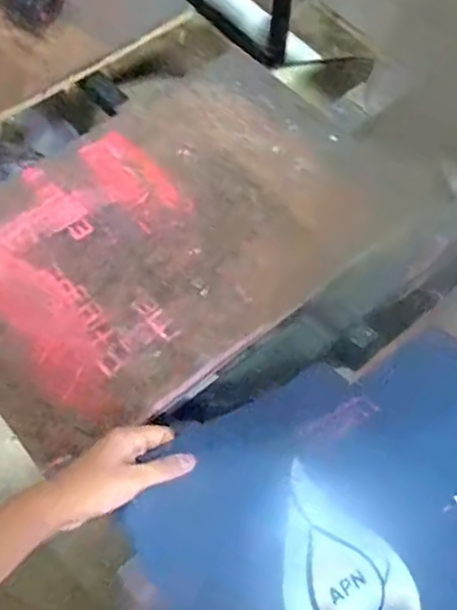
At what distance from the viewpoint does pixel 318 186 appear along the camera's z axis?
2.924 feet

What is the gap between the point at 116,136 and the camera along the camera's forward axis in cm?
87.2

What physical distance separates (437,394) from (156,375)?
33.2 cm

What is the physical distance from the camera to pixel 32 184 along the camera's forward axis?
843 mm

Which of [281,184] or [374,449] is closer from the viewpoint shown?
[374,449]

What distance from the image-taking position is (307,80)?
5.594 feet

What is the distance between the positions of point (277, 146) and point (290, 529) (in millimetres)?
549

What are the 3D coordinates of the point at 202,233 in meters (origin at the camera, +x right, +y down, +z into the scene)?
(-0.035, -0.093, 0.803)

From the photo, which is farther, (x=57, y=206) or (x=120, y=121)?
(x=120, y=121)

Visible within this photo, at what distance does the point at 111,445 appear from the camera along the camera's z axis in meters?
0.517

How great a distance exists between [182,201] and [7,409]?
34.7 cm

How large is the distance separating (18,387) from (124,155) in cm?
35.6

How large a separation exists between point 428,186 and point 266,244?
0.297m

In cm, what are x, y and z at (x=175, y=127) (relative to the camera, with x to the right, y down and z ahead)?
(-7.7, -25.8, 90.8)

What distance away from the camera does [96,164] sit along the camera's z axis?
33.69 inches

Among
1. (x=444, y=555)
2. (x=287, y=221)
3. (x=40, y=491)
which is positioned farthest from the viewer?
(x=287, y=221)

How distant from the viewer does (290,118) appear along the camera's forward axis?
0.910 metres

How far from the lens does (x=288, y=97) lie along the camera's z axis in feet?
3.020

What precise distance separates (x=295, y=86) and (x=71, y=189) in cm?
105.2

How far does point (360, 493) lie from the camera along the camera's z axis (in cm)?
70.0

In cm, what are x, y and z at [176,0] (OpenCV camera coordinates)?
(-8.5, -49.5, 102.2)

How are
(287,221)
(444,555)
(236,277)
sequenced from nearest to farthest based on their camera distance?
1. (444,555)
2. (236,277)
3. (287,221)

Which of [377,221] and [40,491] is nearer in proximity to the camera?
[40,491]
